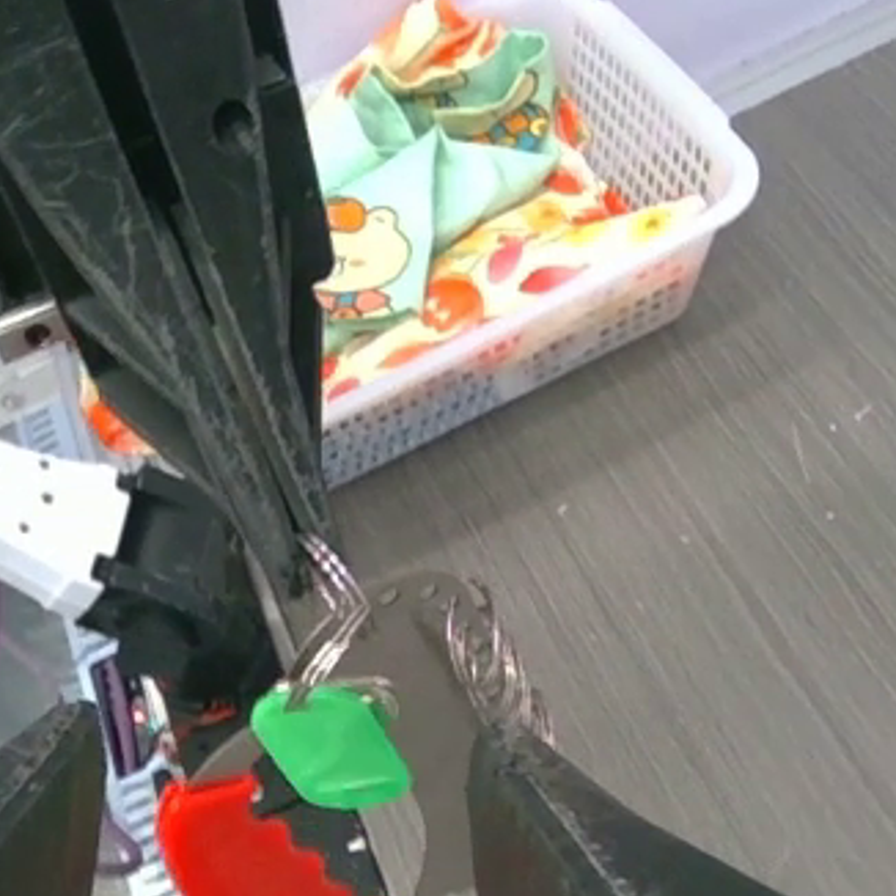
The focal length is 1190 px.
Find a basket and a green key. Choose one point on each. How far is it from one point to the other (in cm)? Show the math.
Basket: pixel (663, 149), depth ~ 67.3 cm
Green key: pixel (331, 746), depth ~ 21.0 cm
Gap across the image ~ 34.4 cm
Depth gap = 67.3 - 21.0 = 46.3 cm
Total distance = sqrt(gap across the image**2 + depth gap**2) = sqrt(34.4**2 + 46.3**2) = 57.7 cm
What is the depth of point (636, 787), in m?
0.579
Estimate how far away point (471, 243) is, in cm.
70.4
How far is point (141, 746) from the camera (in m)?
0.675
